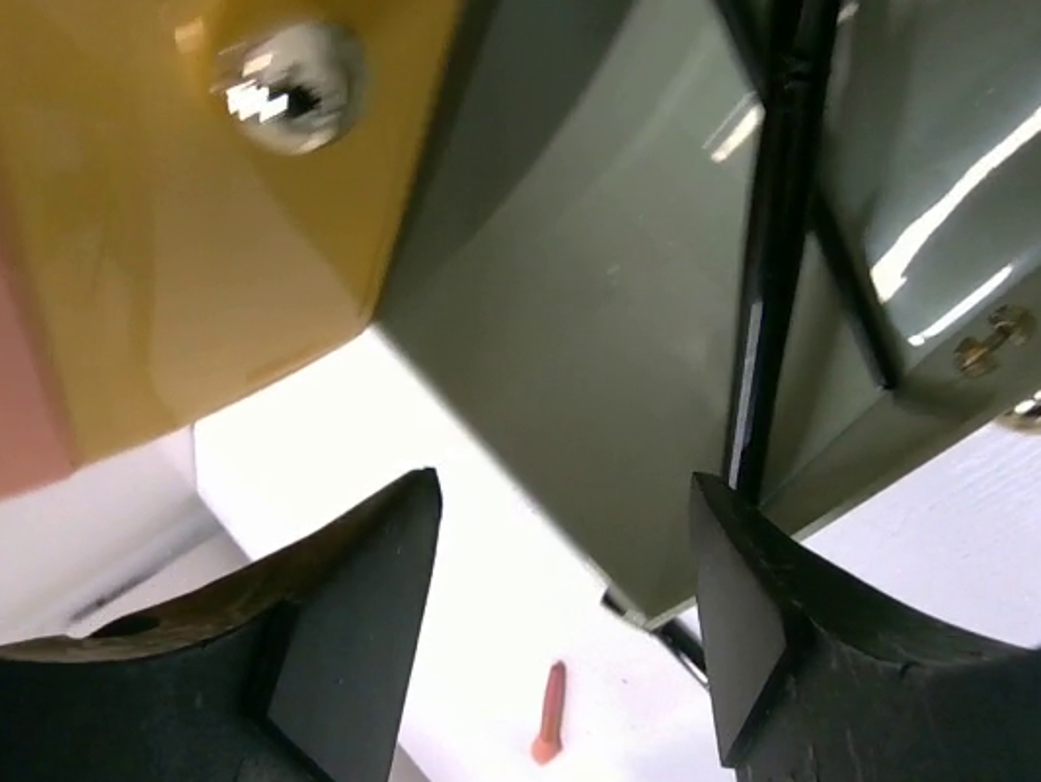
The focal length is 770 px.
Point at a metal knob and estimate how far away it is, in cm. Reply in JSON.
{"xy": [271, 63], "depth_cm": 10.6}
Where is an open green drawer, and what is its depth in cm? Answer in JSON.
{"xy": [593, 320], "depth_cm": 21.6}
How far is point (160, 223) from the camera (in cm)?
12.6
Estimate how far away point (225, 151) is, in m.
0.123
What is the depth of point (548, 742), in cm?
51.3
